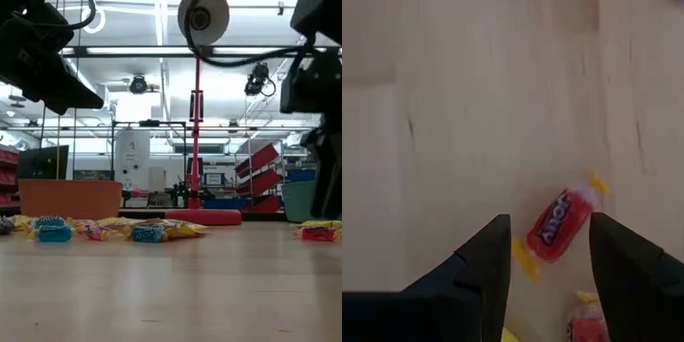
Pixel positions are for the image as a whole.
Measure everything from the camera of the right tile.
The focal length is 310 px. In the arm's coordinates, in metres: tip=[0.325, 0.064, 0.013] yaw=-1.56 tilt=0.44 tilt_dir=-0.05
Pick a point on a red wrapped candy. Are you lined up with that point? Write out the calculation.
Red wrapped candy: at (558, 226)
Where the gripper would land: (538, 221)
Offset right in the picture: about 0.008 m
Offset up in the picture: about -0.002 m
Picture right, in the arm's axes = (cos(yaw), sin(yaw)) = (cos(-1.56), sin(-1.56)) = (0.011, -1.000)
Picture up, in the arm's axes = (-sin(yaw), cos(yaw)) = (1.000, 0.011)
Move = offset right * picture right + offset up * picture up = 0.008 * (0.011, -1.000) + (-0.002) * (1.000, 0.011) = (-0.002, -0.008) m
Goal = tip + move = (0.325, 0.064) + (-0.002, -0.008) = (0.323, 0.056) m
Distance to move = sqrt((-0.002)^2 + (-0.008)^2) = 0.008 m
Lined up (within 0.02 m)? 0.008 < 0.02, so yes
